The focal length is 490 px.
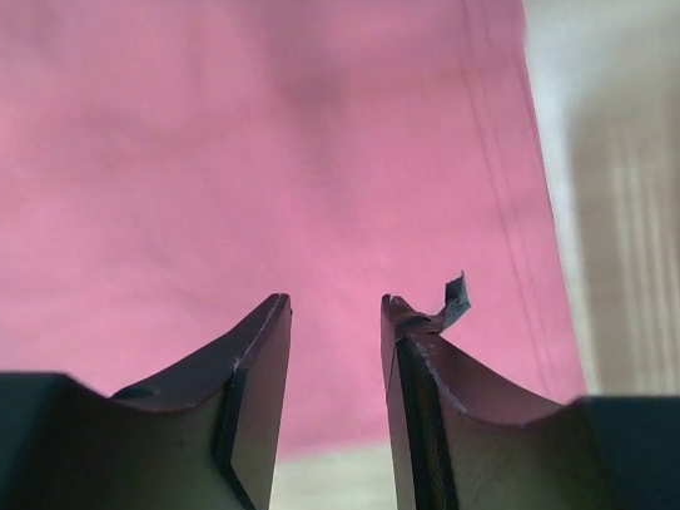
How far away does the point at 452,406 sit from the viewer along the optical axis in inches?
2.72

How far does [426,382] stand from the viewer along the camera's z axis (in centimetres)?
8.4

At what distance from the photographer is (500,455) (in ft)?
0.16

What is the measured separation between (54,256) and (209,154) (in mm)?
109

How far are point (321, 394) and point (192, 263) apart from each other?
102mm

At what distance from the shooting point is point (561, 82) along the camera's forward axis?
195 mm

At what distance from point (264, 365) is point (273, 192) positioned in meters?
0.14

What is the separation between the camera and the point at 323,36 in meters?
0.20

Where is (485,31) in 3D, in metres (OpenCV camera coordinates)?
(0.057, -0.088, 0.191)

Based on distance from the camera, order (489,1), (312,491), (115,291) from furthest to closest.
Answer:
(312,491), (115,291), (489,1)

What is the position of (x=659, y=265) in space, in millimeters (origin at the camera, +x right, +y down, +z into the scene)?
(147, 5, 222)

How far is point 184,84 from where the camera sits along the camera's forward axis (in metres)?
0.21

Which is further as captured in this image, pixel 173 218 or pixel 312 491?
pixel 312 491

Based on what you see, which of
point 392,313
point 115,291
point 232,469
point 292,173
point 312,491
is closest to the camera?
point 232,469

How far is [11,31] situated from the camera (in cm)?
21.3

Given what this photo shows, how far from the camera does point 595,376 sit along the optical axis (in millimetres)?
252

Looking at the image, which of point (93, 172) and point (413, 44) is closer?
point (413, 44)

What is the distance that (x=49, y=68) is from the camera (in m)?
0.22

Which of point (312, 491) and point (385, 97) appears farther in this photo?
point (312, 491)

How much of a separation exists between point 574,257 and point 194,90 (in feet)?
0.62

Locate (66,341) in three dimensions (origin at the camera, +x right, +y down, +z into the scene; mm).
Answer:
(-159, 50, 285)

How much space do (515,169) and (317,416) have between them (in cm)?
17.5

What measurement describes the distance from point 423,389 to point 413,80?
6.02 inches
